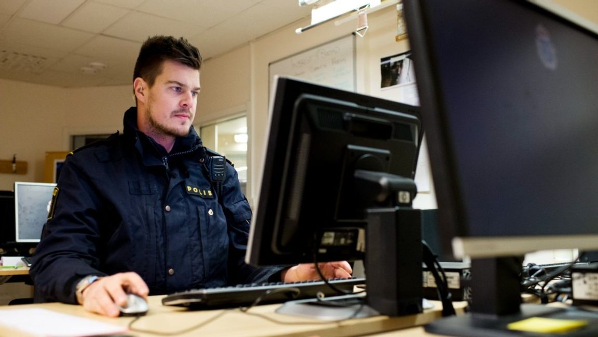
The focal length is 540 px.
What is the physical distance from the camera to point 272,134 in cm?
94

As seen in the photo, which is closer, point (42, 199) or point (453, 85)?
point (453, 85)

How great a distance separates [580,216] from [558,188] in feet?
0.27

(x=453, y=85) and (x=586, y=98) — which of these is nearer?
(x=453, y=85)

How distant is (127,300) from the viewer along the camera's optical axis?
96 cm

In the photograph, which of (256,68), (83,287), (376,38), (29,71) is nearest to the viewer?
(83,287)

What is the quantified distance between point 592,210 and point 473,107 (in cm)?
36

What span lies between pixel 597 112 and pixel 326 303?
1.98 ft

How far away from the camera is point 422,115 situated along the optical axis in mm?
697

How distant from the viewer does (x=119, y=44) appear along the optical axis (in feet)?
16.6

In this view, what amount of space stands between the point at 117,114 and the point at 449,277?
19.6ft

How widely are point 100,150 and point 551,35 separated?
1318 mm

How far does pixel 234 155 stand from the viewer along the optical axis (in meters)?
5.44

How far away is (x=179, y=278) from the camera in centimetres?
166

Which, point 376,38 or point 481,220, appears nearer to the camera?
point 481,220

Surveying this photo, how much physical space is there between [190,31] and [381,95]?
6.37ft

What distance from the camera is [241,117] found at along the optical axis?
17.2 feet

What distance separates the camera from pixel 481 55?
2.49ft

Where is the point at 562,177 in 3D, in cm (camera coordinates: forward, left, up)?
(84, -41, -1)

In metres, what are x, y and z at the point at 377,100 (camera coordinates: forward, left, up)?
(1.10, -0.16, 0.14)

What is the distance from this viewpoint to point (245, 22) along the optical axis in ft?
14.9

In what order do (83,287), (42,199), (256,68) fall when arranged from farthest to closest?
(256,68) > (42,199) > (83,287)

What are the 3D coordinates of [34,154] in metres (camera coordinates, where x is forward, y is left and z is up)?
(6.41, 3.15, 0.16)
